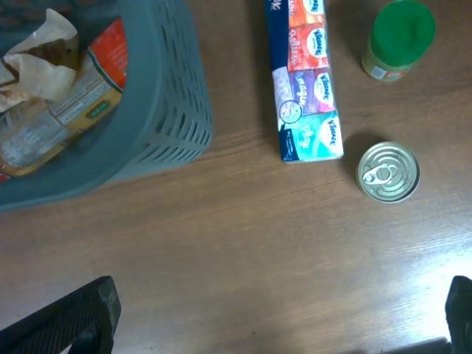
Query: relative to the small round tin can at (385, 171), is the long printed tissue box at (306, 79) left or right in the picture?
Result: Left
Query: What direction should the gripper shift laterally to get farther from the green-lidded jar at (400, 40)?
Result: Left
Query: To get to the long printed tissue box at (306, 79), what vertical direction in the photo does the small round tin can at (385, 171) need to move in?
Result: Up
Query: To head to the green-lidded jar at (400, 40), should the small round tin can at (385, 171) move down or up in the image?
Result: Up
